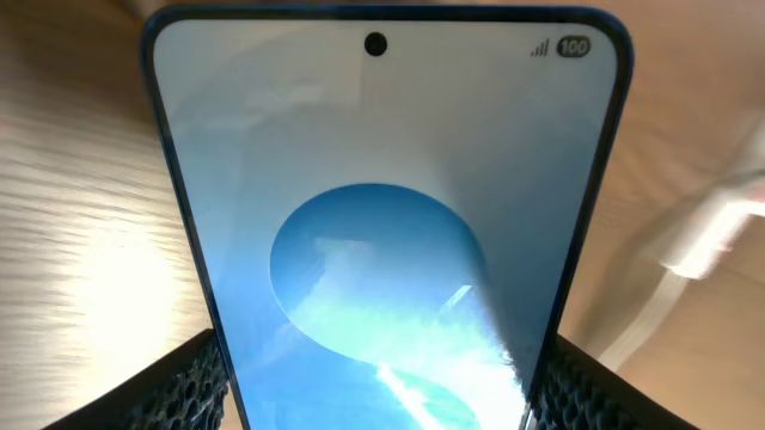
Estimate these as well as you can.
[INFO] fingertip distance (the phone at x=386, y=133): 6cm.
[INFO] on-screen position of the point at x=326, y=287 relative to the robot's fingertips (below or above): Above.
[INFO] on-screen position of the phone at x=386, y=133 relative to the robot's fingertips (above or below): Above.
